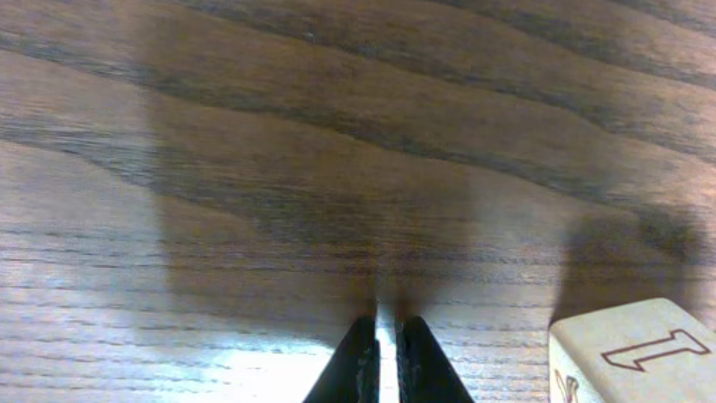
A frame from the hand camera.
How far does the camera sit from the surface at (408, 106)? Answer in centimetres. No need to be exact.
About 8 centimetres
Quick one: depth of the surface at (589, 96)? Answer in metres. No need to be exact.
About 0.08 metres
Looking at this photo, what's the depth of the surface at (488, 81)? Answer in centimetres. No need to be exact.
About 8 centimetres
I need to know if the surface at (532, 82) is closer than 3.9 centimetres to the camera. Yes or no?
No
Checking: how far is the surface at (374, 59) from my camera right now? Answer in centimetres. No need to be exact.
About 8 centimetres
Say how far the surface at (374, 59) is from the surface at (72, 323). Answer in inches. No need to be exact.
About 3 inches
